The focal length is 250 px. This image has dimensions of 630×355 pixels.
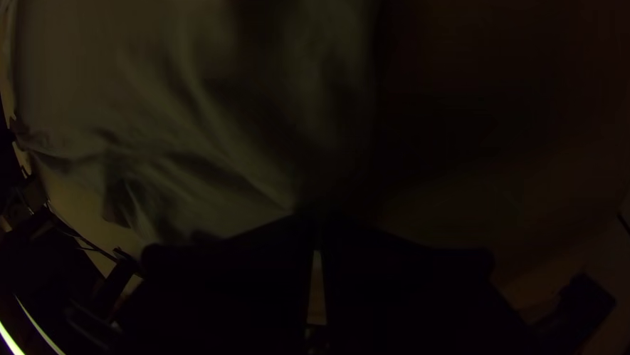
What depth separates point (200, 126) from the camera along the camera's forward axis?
0.306 ft

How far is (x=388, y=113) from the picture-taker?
0.314 feet

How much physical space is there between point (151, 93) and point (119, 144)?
0.066 metres

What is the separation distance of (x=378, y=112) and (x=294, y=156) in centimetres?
3.7

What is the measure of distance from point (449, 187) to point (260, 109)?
9.7 centimetres

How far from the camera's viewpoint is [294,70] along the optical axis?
75mm

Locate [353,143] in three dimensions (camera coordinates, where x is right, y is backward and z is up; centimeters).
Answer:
(1.4, -8.9, 1.2)

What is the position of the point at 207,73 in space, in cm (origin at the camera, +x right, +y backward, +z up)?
(-4.1, -7.9, 3.8)

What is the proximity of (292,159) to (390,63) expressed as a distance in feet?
0.175

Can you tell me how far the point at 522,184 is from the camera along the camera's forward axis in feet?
0.339

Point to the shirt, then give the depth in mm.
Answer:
[227, 129], 90 mm

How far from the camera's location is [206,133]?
0.095m

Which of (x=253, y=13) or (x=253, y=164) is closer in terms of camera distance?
(x=253, y=13)

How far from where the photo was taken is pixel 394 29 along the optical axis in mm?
76

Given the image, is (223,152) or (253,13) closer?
(253,13)

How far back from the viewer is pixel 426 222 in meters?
0.127

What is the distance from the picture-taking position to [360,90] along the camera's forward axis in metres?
0.078

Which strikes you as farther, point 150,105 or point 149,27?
point 150,105
